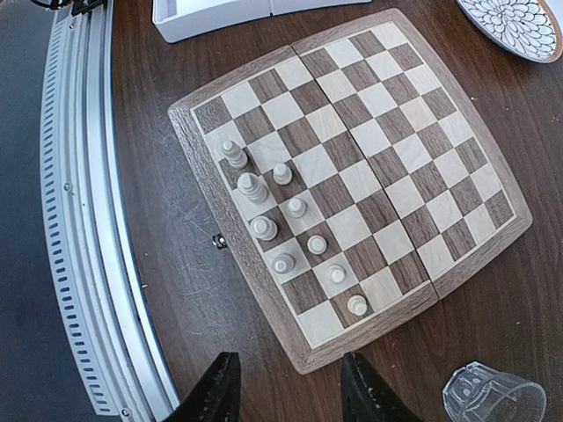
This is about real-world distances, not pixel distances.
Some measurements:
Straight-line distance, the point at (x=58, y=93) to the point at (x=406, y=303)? around 494 mm
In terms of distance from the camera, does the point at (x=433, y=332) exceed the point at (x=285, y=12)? no
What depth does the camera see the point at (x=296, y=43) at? around 275 mm
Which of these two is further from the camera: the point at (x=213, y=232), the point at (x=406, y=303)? the point at (x=213, y=232)
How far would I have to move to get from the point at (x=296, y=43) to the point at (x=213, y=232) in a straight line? around 208 mm
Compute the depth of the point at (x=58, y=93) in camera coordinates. around 312 mm
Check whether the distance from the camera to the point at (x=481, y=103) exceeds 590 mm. no
